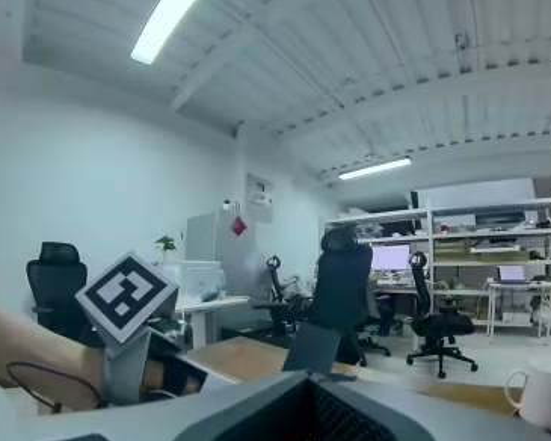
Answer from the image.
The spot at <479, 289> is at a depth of 2.4 meters.
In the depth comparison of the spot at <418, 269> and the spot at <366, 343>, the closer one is the spot at <418, 269>.
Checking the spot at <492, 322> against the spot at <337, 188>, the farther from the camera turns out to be the spot at <337, 188>.
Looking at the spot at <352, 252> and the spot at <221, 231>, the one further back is the spot at <221, 231>.
